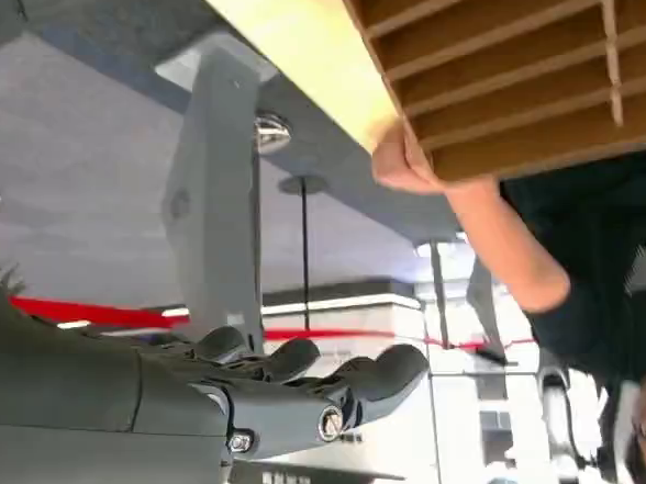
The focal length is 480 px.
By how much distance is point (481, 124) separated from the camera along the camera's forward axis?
259 millimetres

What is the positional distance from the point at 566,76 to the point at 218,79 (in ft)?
4.531

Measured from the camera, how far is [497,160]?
276 millimetres

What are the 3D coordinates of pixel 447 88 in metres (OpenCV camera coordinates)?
(0.062, -0.078, 0.248)

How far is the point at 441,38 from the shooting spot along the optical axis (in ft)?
0.755

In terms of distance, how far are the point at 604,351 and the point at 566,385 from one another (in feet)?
3.722

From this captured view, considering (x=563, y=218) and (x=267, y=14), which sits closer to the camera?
(x=267, y=14)

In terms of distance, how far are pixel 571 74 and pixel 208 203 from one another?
1209 millimetres

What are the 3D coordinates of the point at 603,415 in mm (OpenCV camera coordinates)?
(1023, 638, 1815)

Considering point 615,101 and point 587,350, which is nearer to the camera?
point 615,101

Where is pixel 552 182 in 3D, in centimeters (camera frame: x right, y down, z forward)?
(40.2, -10.5, 87.8)

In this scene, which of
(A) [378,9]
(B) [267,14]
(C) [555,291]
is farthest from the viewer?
(C) [555,291]

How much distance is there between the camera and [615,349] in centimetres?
84.0

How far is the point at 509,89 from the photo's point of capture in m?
0.254

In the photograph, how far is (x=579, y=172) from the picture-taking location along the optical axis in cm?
85.1

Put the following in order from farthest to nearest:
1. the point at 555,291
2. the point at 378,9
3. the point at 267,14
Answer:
the point at 555,291
the point at 267,14
the point at 378,9

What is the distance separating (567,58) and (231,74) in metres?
1.426

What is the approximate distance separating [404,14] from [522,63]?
2.42 inches

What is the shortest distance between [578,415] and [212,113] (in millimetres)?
1717

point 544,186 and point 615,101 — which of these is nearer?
point 615,101

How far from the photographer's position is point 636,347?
813mm

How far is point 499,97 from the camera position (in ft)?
0.841

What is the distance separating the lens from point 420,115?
276 mm
